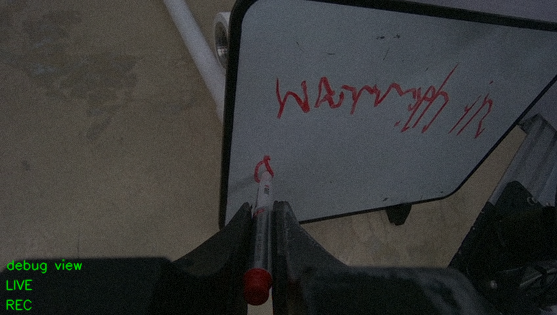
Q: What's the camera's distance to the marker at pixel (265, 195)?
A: 15.0 centimeters
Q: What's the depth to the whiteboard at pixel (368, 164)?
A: 25.7 centimeters
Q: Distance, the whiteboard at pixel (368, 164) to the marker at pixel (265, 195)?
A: 13.9 centimeters
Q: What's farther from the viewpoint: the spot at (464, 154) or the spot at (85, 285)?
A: the spot at (464, 154)
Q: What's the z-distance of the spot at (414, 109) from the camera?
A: 22.5 centimeters
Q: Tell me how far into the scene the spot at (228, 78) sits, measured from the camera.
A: 15.6 centimeters
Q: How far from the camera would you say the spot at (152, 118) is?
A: 30.7 centimeters
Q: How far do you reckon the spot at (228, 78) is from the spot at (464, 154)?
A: 26.6 centimeters
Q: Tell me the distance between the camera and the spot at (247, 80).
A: 16.1 centimeters
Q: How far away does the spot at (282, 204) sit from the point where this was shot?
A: 13.3 centimeters
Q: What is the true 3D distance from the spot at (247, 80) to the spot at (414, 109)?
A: 14.0 centimeters
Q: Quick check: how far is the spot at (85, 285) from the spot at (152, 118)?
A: 30.5 centimeters
